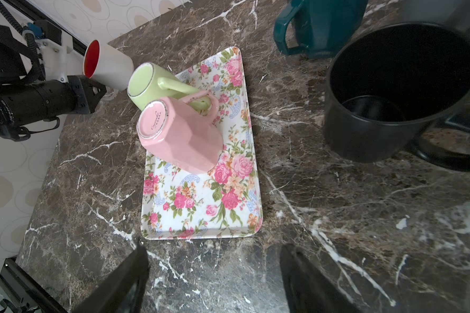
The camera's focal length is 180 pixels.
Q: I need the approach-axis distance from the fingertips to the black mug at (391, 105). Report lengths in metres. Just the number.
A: 0.133
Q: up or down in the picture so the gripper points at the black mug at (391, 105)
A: up
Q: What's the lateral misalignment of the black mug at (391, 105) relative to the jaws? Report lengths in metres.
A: right by 0.191
